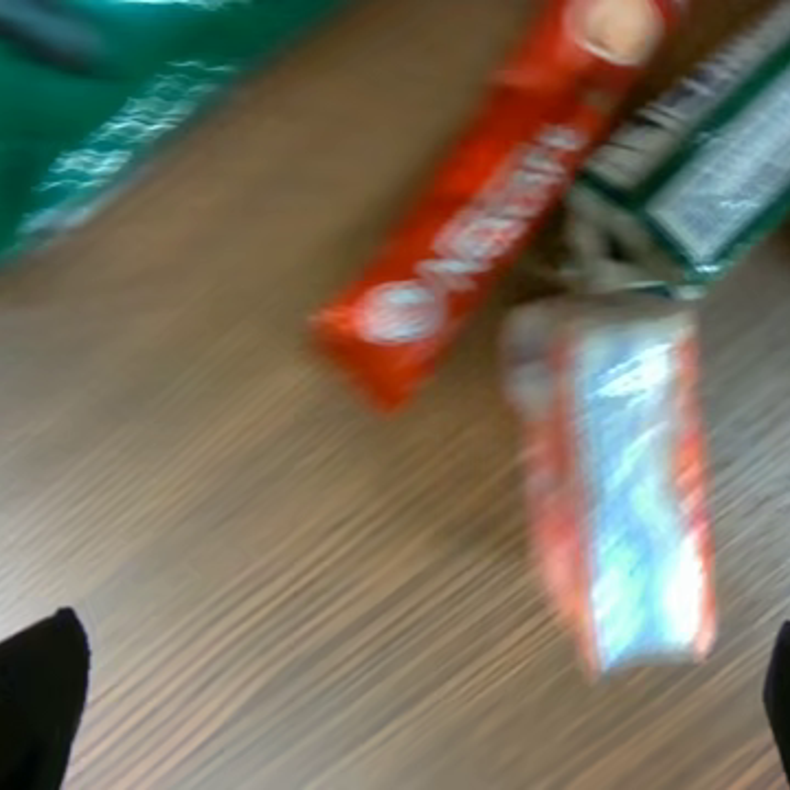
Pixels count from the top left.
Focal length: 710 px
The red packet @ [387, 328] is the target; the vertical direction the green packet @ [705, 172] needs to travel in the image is down.
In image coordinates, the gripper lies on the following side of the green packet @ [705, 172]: left.
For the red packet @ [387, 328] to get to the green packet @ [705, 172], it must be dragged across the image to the right.
